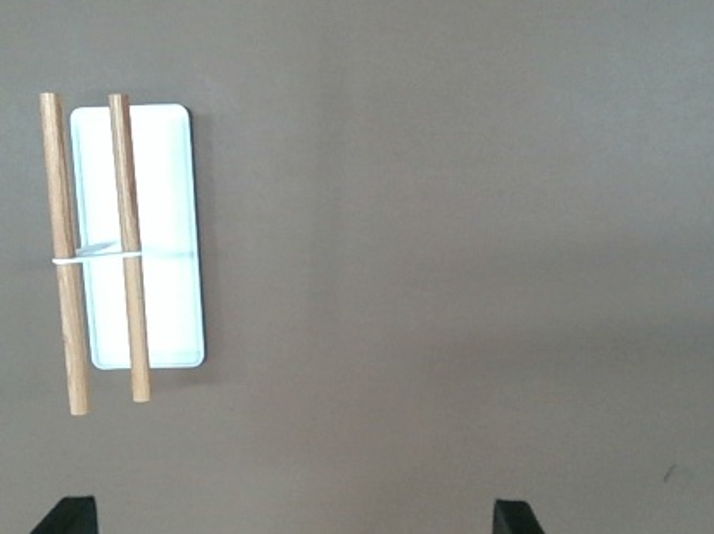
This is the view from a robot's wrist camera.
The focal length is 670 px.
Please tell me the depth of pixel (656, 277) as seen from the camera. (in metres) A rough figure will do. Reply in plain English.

Close to 0.63m.

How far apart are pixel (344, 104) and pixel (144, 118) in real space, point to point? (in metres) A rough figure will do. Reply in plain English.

About 0.18m, straight-line.

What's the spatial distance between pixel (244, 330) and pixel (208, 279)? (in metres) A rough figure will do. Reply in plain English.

About 0.06m.

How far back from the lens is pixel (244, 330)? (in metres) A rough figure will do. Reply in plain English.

Maybe 0.62m.

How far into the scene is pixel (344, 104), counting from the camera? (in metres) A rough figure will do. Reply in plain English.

The camera is 0.60m from pixel (344, 104).

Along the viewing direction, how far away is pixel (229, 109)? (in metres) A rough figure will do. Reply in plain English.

0.60m from the camera.

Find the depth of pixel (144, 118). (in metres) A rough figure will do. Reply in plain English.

Approximately 0.59m.

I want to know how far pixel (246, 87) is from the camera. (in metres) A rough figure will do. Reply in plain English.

It's roughly 0.60m from the lens.

